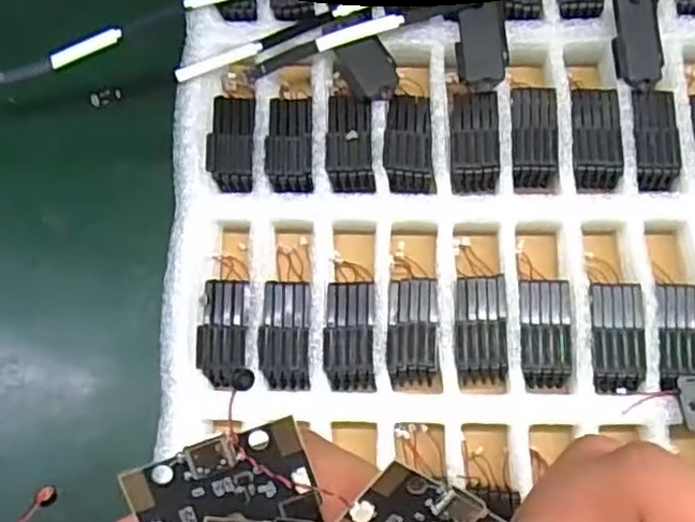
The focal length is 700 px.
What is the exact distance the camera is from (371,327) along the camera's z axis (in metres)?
0.270

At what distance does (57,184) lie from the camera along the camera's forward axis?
35.2 centimetres

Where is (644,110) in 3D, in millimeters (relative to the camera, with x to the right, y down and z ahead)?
(122, -62, 285)

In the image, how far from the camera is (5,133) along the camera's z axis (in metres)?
0.362

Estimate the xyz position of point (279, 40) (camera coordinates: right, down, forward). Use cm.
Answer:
(-2.9, -9.4, 30.0)

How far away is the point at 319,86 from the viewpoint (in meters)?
0.294

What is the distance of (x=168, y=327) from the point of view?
0.270m

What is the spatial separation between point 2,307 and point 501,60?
0.840 ft

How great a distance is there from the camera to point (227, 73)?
30.2 centimetres

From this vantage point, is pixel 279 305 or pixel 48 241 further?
pixel 48 241

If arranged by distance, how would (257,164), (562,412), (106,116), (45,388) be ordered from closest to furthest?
(562,412), (257,164), (45,388), (106,116)

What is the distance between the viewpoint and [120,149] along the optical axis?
35.8 cm

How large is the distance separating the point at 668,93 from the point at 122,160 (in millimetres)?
257

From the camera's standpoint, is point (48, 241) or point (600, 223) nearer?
point (600, 223)

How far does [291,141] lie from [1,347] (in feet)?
0.562

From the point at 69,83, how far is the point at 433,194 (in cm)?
21.3

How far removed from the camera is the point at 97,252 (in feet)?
1.134

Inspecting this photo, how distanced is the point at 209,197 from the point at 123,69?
14.1 centimetres

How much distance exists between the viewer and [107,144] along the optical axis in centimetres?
35.9

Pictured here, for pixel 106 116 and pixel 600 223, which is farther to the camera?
pixel 106 116

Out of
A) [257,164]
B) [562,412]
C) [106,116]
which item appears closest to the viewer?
[562,412]

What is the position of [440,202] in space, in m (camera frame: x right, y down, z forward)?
(0.037, -0.024, 0.281)

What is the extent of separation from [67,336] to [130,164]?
9.0 cm
